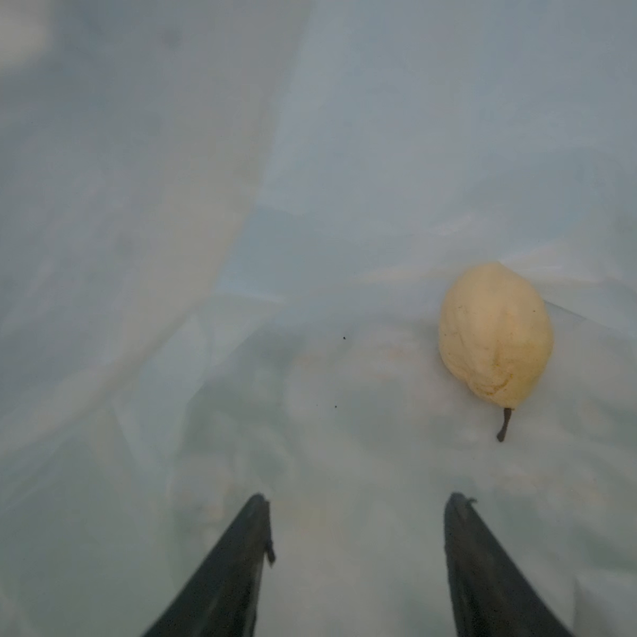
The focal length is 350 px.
Seen from the wrist camera, the beige pear-shaped fruit is offset from the fingertips by 0.089 m right.
Moving straight along its axis, the tool tip reaches the level of the beige pear-shaped fruit after 0.124 m.
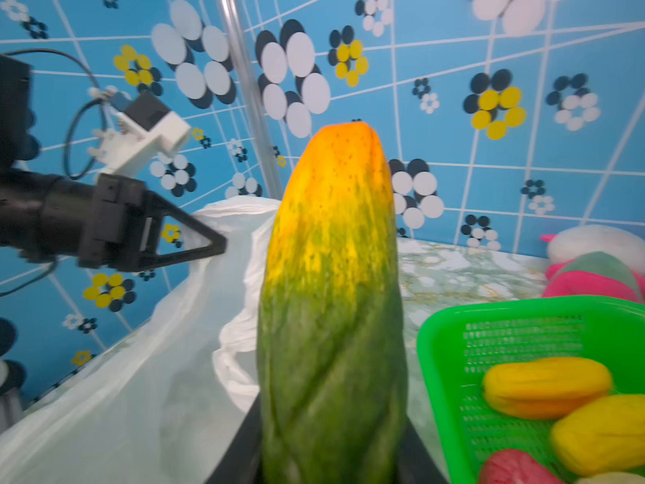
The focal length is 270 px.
Seen from the wrist camera, the red-pink fruit at (515, 467) is offset from the fingertips by 0.165 m right.
Moving straight along its axis, the tool tip reaches the level of the red-pink fruit at (515, 467) after 0.056 m.
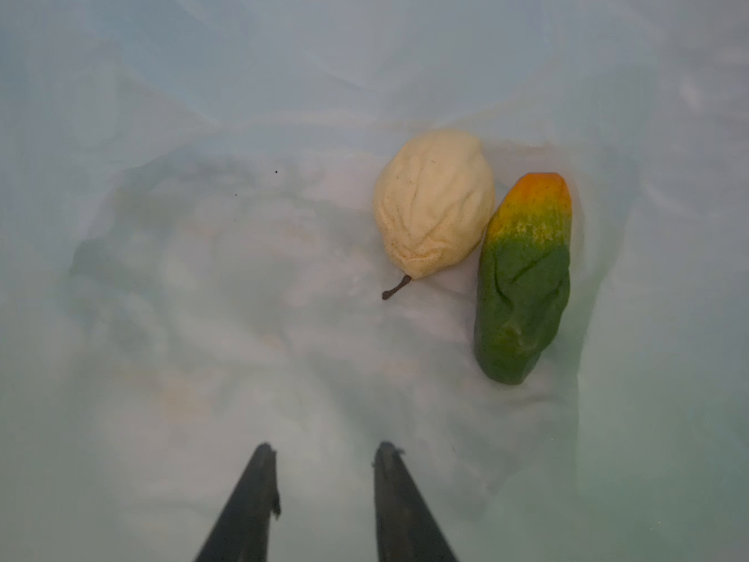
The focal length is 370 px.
Seen from the wrist camera, the green-and-orange fruit is offset from the fingertips by 0.104 m right.
Moving straight along its axis, the tool tip reaches the level of the beige pear after 0.134 m.
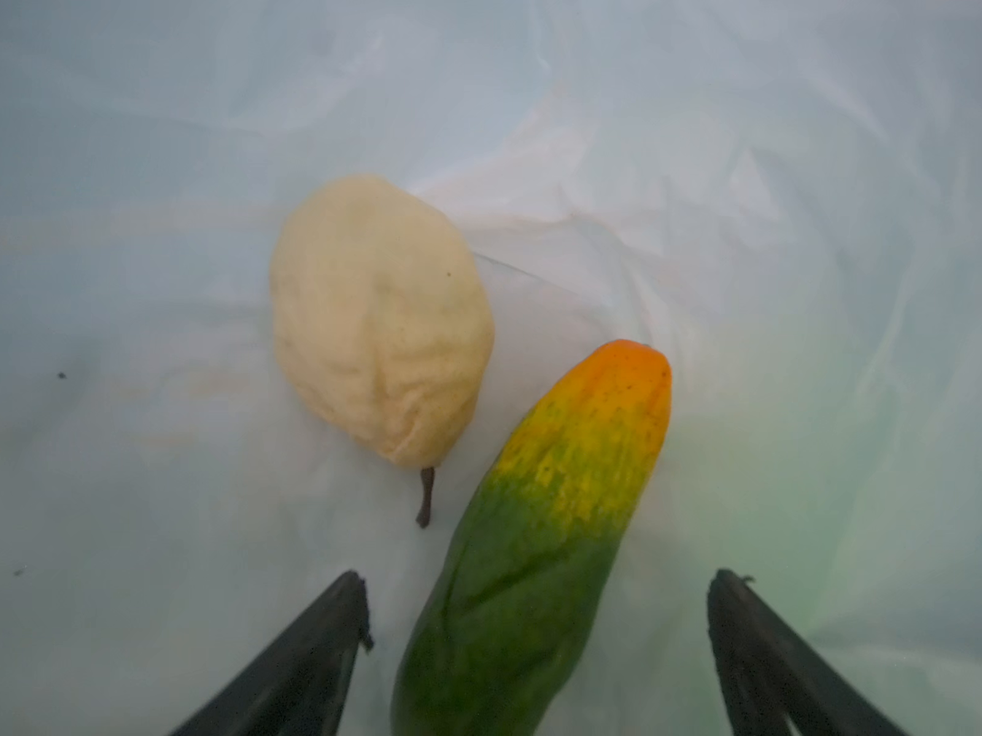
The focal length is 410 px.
Seen from the wrist camera, the green-to-orange oblong fruit at (551, 541) is offset from the fingertips by 0.005 m right.
Moving straight along its axis, the tool tip reaches the level of the green-to-orange oblong fruit at (551, 541) after 0.009 m.
